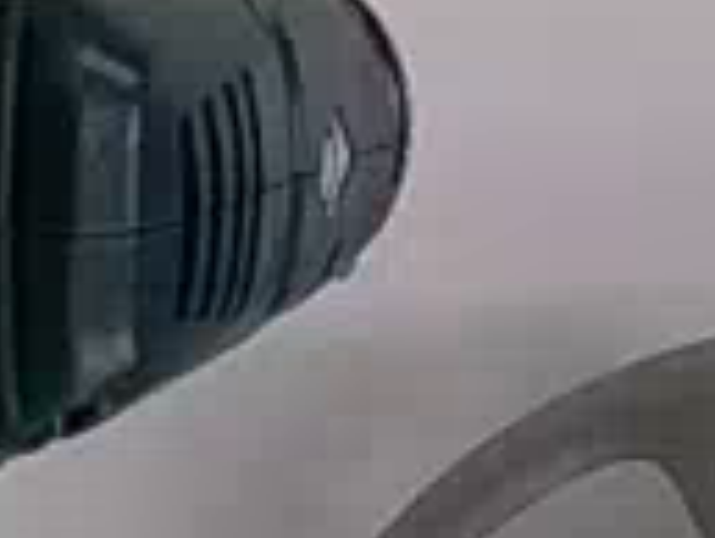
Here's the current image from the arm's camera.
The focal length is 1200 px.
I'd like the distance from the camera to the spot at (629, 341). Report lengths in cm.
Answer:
32.6 cm
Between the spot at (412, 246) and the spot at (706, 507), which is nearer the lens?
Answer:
The spot at (706, 507)
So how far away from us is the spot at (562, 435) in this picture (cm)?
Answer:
25.6 cm
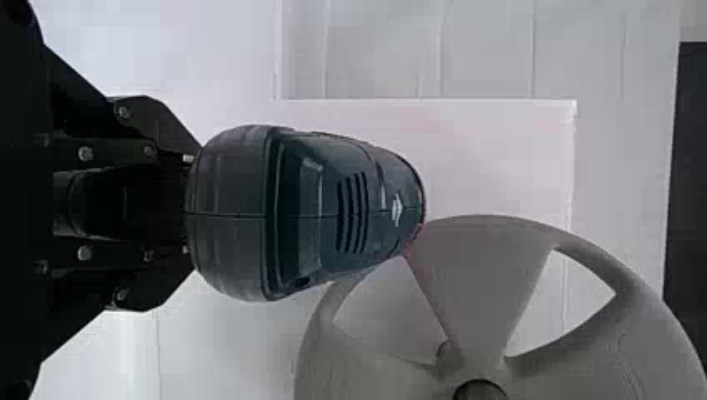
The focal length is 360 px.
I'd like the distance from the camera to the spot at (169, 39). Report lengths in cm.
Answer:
47.8 cm
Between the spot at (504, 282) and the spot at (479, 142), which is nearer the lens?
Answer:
The spot at (504, 282)
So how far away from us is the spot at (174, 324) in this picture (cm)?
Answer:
35.1 cm
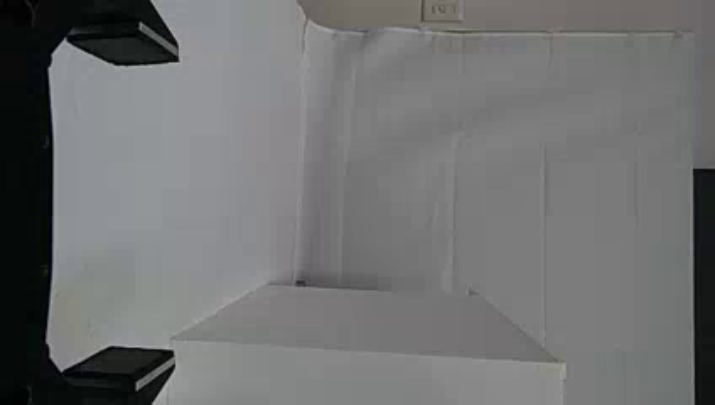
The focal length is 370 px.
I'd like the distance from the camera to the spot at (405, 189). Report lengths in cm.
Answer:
94.7 cm
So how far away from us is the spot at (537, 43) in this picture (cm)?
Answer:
94.9 cm
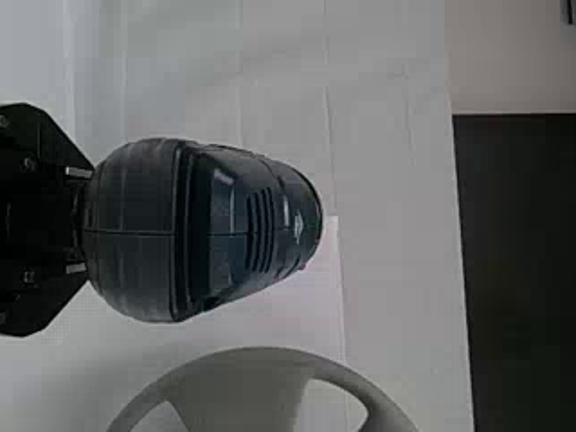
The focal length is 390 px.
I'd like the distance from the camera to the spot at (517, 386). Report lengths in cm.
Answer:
120.7 cm
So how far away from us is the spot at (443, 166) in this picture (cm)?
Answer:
111.3 cm
